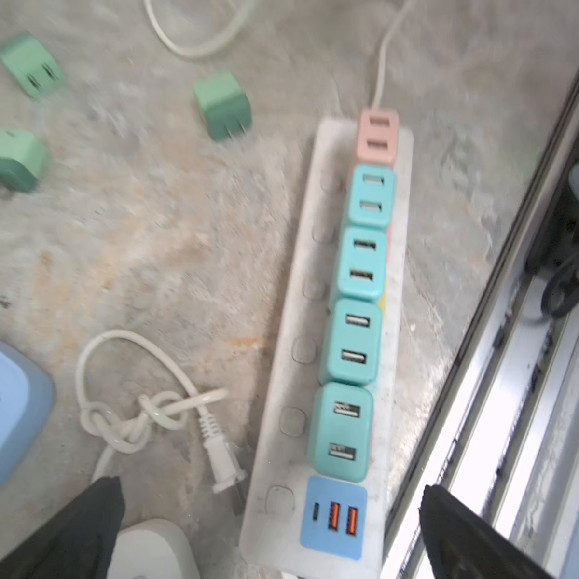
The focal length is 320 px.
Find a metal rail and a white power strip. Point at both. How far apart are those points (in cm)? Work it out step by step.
Metal rail: pixel (491, 400), depth ≈ 22.6 cm
White power strip: pixel (301, 310), depth ≈ 22.0 cm
Difference in the image plane ≈ 14.6 cm
Depth difference = 22.6 - 22.0 = 0.6 cm
Total distance = √(difference in the image plane² + depth difference²) = √(14.6² + 0.6²) = 14.6 cm
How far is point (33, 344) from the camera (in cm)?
25.2
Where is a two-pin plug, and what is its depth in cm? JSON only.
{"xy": [223, 460], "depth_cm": 19.8}
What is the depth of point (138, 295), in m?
0.261
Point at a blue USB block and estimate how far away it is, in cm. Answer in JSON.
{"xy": [331, 516], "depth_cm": 18.3}
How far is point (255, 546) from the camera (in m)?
0.179
